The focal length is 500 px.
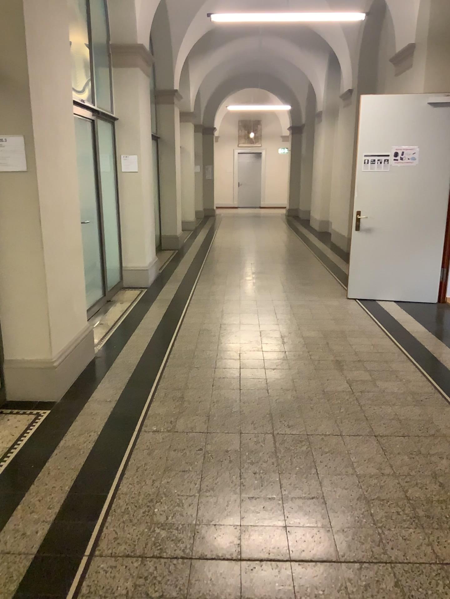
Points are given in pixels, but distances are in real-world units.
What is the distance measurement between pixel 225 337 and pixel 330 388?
1.39m

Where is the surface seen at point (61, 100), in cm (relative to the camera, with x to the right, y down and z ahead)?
(-107, -126, 327)

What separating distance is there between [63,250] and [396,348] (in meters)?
2.89

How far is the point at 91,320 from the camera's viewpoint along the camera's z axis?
4.55 m

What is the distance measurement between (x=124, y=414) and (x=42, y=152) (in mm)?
1773

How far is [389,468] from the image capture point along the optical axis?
8.60 ft

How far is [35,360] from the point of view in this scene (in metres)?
3.38

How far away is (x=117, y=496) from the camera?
2395 mm

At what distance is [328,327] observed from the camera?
4.97 meters

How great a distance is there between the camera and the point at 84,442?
9.43 ft

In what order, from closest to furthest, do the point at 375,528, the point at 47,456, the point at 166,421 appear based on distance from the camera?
1. the point at 375,528
2. the point at 47,456
3. the point at 166,421

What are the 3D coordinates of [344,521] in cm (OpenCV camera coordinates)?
(54, 102, 223)

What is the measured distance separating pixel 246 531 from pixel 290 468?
1.75 feet

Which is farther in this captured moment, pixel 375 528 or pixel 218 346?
pixel 218 346

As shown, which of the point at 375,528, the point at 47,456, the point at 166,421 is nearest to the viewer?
the point at 375,528

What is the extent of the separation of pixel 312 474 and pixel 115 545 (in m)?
1.04

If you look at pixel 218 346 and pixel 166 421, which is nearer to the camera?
pixel 166 421

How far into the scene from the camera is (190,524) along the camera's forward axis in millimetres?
2213

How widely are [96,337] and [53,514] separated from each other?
2163mm

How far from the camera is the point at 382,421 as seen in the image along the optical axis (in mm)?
3111

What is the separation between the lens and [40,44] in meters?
3.07

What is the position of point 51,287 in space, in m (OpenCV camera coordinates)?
(-1.16, -0.03, 3.36)
